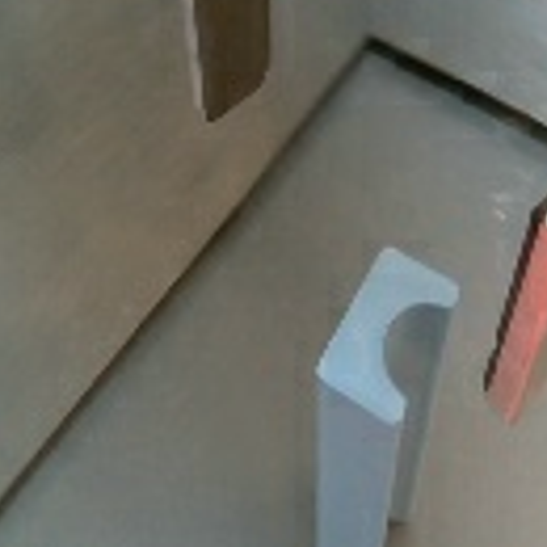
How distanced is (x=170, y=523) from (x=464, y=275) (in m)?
0.158

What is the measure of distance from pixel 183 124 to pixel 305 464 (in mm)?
132

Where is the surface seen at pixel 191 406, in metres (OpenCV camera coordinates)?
(-0.034, 0.042, 0.279)

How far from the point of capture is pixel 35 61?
0.274m

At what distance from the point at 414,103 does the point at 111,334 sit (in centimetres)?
19.3

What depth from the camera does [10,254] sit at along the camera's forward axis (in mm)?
263

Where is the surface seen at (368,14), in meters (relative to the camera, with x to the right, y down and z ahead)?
(0.055, -0.112, 0.389)

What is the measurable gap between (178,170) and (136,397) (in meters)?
0.081

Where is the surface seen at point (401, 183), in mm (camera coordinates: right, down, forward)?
(66, -34, 339)

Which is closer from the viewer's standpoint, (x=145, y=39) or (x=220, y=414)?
(x=220, y=414)

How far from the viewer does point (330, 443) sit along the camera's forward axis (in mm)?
177

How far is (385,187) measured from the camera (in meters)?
0.337

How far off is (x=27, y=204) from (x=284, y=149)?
0.450 ft

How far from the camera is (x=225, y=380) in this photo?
0.284m

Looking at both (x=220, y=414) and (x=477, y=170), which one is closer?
(x=220, y=414)

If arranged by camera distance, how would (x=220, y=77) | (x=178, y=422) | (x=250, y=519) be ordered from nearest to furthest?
(x=220, y=77) → (x=250, y=519) → (x=178, y=422)

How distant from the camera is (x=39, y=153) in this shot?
0.273 meters

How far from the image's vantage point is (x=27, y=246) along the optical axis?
0.876 ft

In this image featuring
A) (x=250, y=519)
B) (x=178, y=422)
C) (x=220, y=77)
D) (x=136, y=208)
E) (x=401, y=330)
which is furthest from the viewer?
(x=136, y=208)

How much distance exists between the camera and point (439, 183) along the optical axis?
1.107ft

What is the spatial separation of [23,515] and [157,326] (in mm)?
82

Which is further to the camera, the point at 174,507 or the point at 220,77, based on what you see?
the point at 174,507

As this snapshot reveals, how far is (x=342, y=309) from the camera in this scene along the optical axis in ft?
0.984
